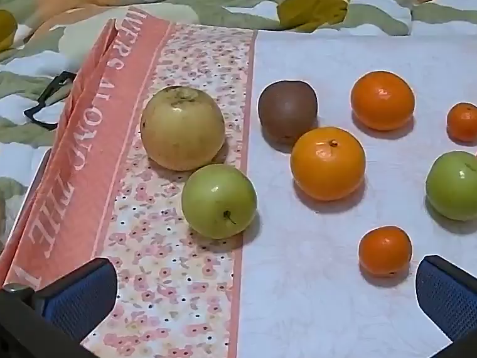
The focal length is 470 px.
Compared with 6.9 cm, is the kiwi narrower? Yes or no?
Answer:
Yes
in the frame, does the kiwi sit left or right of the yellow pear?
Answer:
Right
